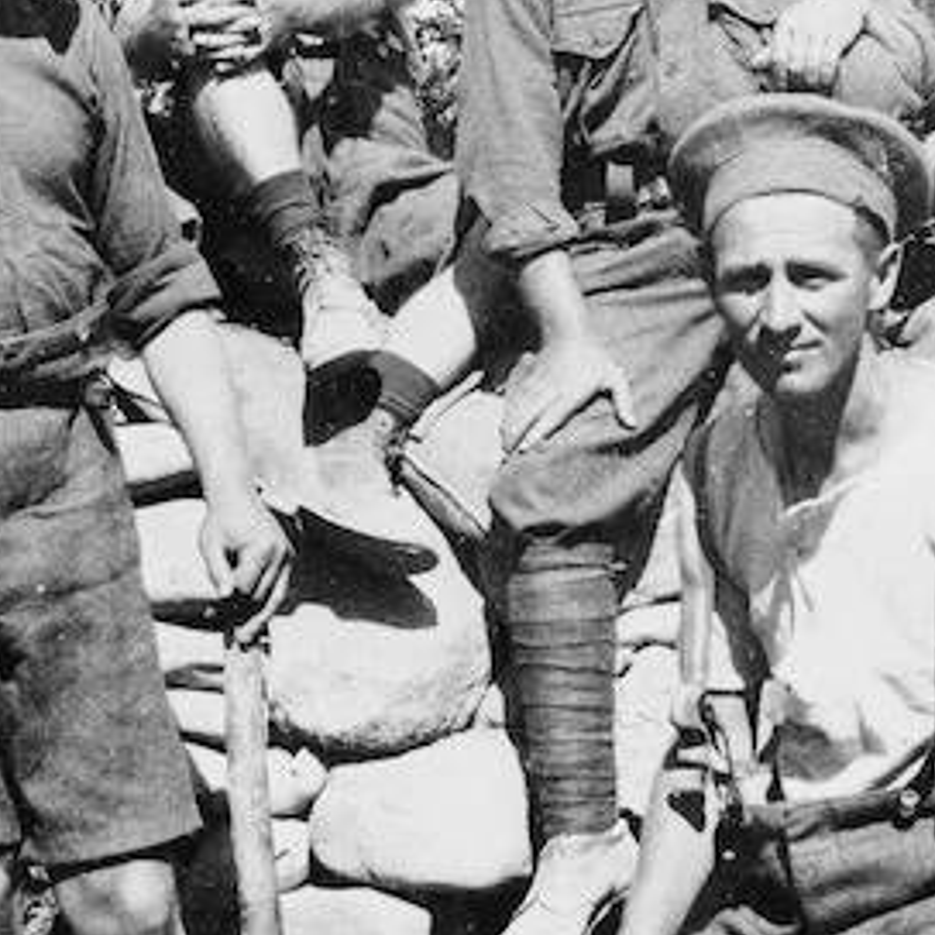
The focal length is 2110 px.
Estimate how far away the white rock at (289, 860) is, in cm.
391.2
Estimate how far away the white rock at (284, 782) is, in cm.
394.1
